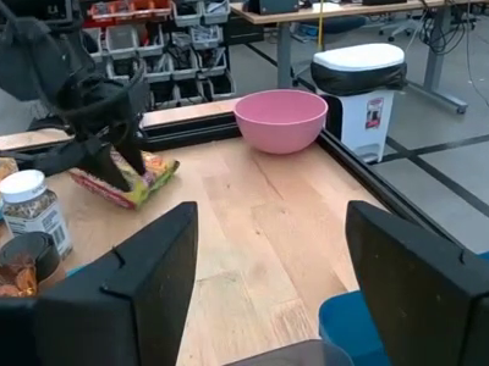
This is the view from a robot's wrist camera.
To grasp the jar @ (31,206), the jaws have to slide left.
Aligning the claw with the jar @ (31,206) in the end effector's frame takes 21.8 cm left and 14.3 cm down.
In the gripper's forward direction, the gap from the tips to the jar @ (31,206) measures 26.2 cm.
